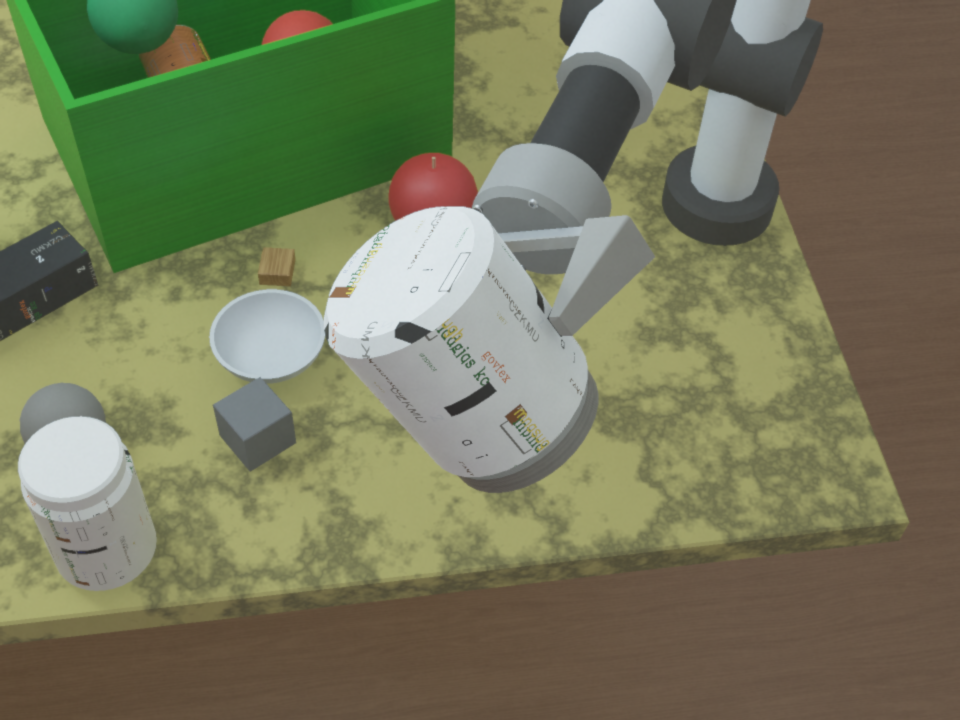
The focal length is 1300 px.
Work out how far the jar at [87, 503] is from the camera's viewpoint. Answer in inches. No need to be exact. Reply in plain English.

Around 31 inches.

How far away does point [62, 169] sit from the point where this was shot? Answer in inches. No need to be exact. Reply in plain English.

43 inches from the camera.

Estimate depth: the bowl at [267, 335]. Answer in inches. No need to be exact. Reply in plain English.

Maybe 39 inches.

